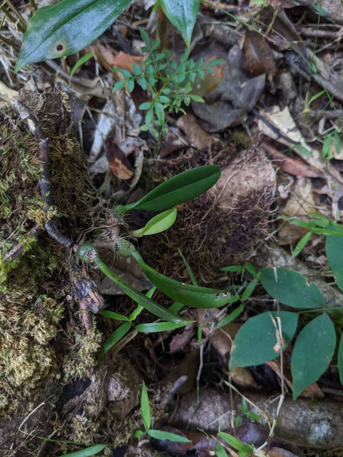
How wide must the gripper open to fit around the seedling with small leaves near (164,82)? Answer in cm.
8.8 centimeters
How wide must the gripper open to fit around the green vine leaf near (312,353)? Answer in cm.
3.4 centimeters
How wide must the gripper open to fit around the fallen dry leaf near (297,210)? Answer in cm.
3.6 centimeters
